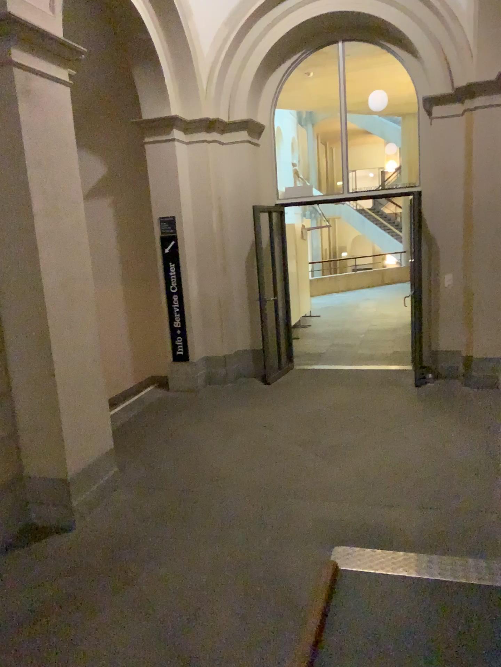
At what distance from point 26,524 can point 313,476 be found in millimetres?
2003

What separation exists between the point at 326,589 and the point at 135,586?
106 centimetres

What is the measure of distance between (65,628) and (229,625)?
811mm

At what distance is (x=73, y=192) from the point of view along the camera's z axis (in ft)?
11.9

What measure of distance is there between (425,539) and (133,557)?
1703 millimetres

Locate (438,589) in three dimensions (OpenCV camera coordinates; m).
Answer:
(0.92, 1.27, 2.73)

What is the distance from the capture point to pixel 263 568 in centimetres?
306

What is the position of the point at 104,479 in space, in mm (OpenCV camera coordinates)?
(-1101, 1108, 4145)

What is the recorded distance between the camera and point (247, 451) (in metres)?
4.68

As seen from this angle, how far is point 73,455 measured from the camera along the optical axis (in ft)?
12.1

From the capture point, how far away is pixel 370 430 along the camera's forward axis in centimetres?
493

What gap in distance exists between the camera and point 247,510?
3.70 meters

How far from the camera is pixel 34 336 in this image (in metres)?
3.52

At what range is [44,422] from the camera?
3.64m

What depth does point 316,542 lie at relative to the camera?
3.28 metres

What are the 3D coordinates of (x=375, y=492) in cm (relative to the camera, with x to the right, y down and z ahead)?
(85, 111, 381)

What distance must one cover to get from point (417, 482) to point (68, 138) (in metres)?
3.32

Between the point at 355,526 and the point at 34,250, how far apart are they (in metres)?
2.61
